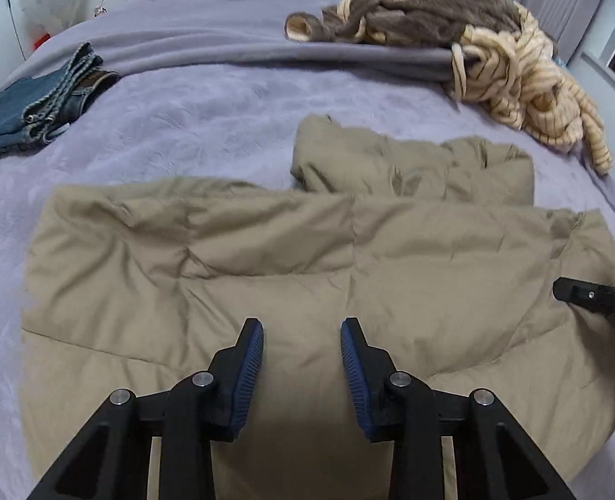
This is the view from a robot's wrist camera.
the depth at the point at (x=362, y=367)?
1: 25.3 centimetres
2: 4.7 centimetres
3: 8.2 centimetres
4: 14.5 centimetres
3

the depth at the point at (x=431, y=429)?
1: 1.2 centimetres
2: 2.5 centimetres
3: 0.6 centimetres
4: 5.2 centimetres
4

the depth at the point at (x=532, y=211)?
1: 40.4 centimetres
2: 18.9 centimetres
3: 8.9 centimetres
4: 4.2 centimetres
2

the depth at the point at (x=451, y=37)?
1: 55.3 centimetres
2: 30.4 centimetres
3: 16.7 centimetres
2

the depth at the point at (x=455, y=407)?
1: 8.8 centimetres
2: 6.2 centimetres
2

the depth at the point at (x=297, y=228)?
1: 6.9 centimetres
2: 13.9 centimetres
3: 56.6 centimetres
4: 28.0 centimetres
2

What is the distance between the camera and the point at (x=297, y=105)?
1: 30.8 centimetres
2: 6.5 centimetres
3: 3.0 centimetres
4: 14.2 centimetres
1

